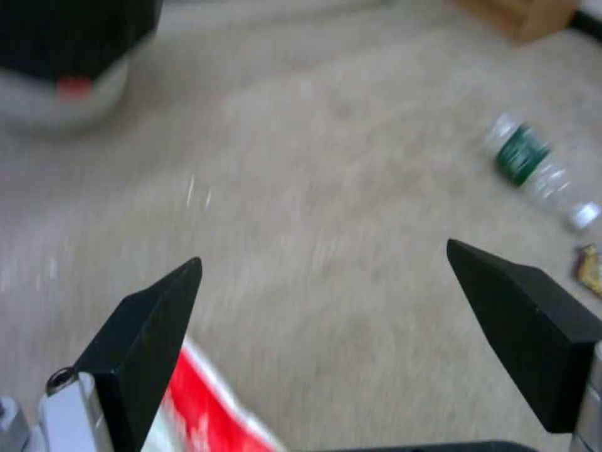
- lens-to-packet seen at (x=207, y=408) distance (inches): 11
- camera range to the spot at pixel (x=236, y=415) (inches): 11
- the bottle seen at (x=533, y=167) ↔ the packet seen at (x=207, y=408) distance (inches): 21
- camera-to-bottle seen at (x=533, y=167) distance (inches): 19
- the spot at pixel (x=439, y=60)/the spot at pixel (x=594, y=294) farther from lens: spot at pixel (x=439, y=60)
